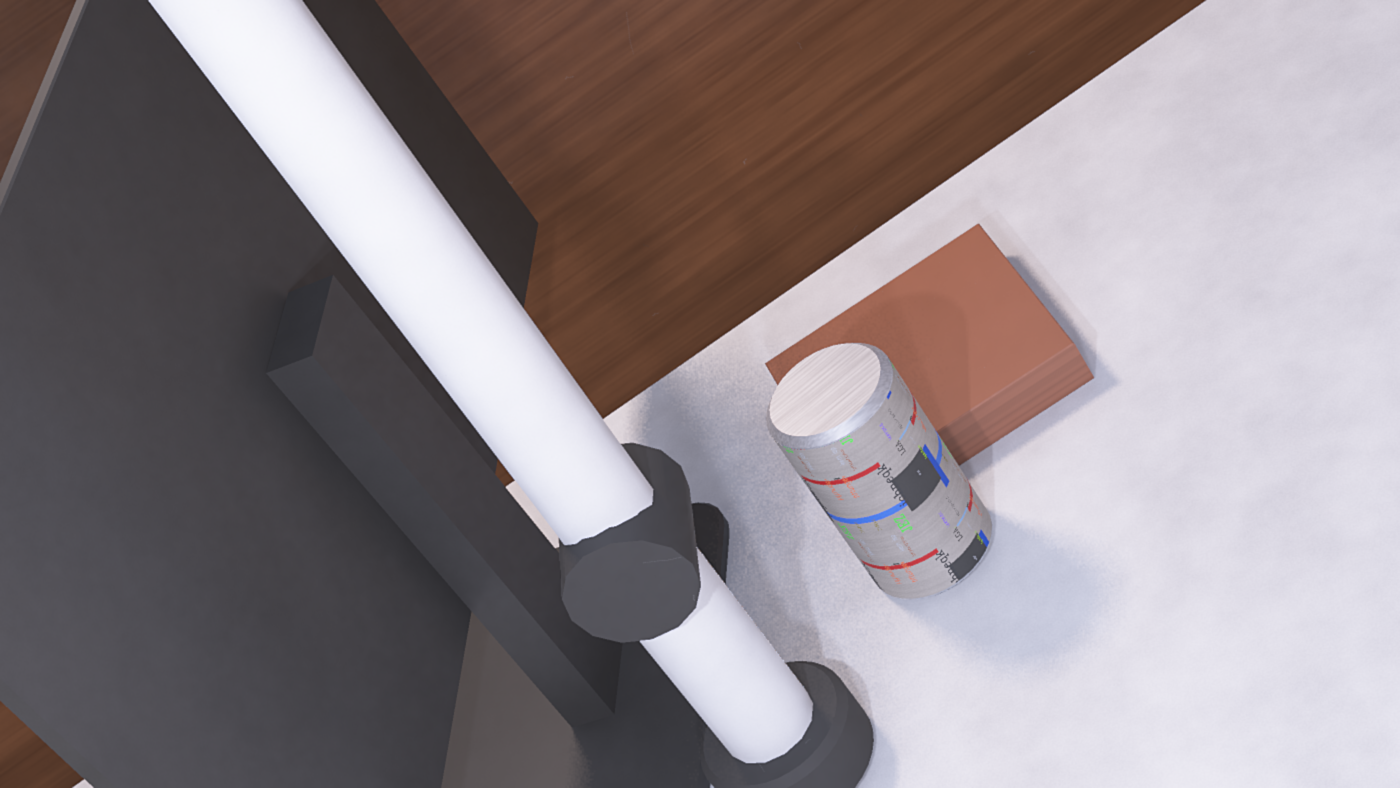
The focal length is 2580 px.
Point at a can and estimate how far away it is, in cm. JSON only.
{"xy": [879, 470], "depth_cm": 120.0}
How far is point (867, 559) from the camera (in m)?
1.247
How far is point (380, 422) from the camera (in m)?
1.178
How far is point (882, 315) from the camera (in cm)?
138.5
